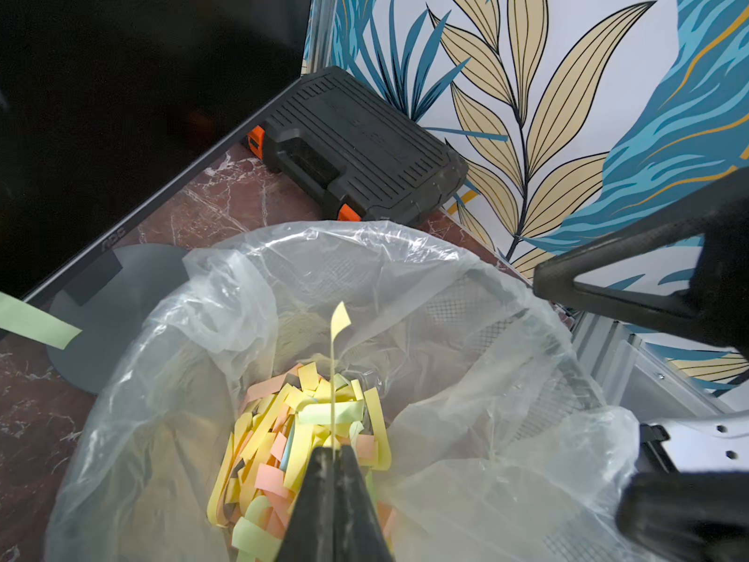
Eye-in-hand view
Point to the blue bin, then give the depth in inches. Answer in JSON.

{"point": null, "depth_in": null}

